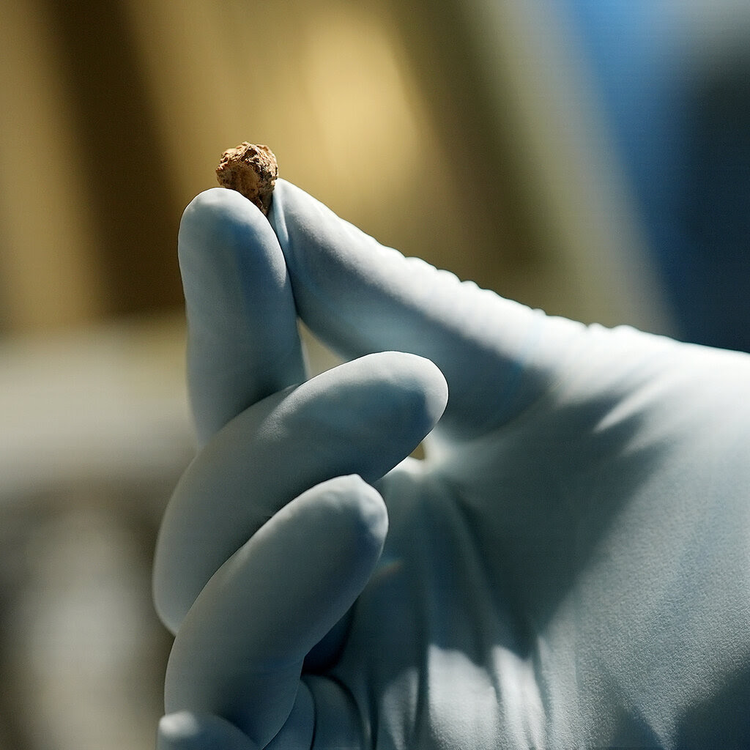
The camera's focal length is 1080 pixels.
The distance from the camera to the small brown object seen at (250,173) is 18.2 centimetres.
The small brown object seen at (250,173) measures 0.9 centimetres across.
